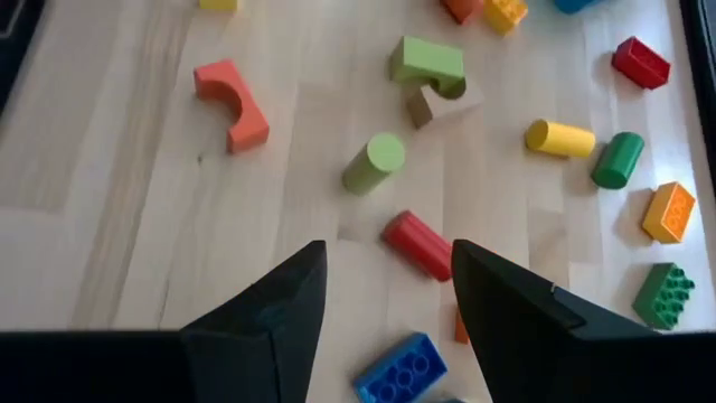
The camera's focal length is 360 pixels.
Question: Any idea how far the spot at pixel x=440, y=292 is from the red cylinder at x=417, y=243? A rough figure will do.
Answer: Roughly 6 cm

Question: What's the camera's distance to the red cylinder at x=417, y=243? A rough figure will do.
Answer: Roughly 28 cm

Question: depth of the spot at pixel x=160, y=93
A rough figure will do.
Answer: Roughly 27 cm

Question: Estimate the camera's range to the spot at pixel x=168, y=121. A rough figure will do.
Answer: Roughly 27 cm

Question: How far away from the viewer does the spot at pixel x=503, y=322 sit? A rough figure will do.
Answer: Roughly 8 cm

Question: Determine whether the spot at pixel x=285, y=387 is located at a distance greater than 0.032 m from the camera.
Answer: Yes

